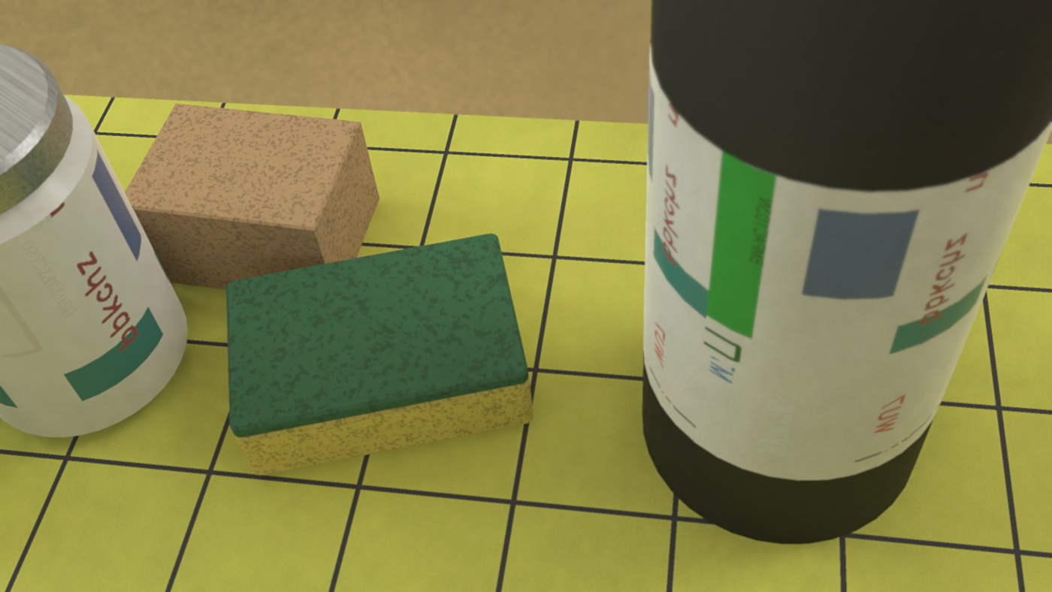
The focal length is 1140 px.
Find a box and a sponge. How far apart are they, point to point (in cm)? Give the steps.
Box: at (252, 193), depth ≈ 39.0 cm
Sponge: at (374, 354), depth ≈ 35.9 cm
Difference in the image plane ≈ 7.1 cm
Depth difference = 39.0 - 35.9 = 3.1 cm
Straight-line distance = √(difference in the image plane² + depth difference²) = √(7.1² + 3.1²) = 7.7 cm
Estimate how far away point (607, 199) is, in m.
0.434
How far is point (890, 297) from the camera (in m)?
0.247
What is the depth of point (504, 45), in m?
1.734
